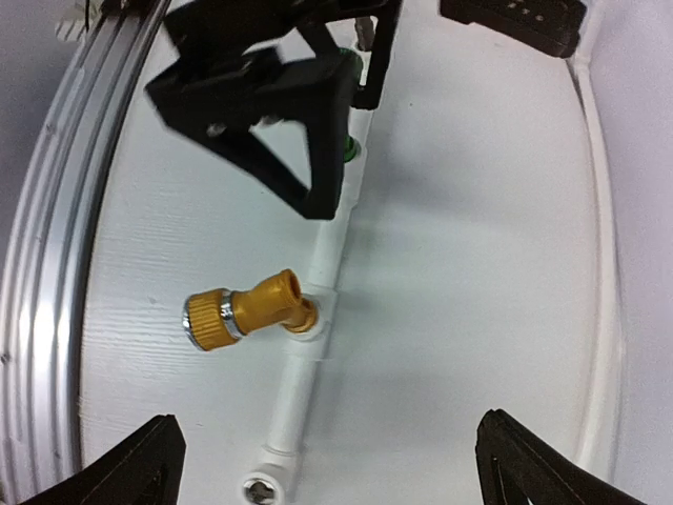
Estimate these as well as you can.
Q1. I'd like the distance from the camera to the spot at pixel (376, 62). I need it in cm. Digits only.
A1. 19.0

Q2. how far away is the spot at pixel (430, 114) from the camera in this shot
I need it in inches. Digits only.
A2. 16.7

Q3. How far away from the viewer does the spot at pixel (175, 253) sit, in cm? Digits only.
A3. 32.1

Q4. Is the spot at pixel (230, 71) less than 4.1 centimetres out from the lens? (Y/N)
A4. N.

